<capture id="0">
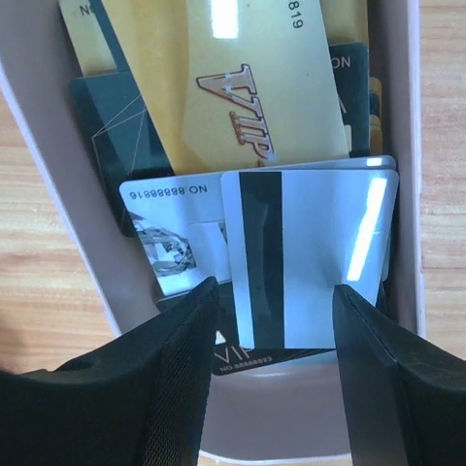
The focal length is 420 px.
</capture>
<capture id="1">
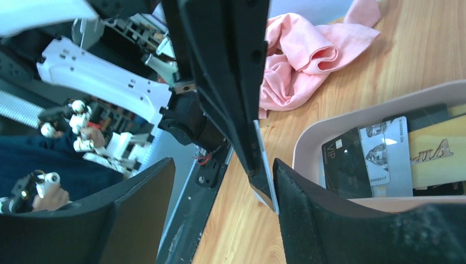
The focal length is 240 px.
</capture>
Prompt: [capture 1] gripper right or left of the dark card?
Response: left

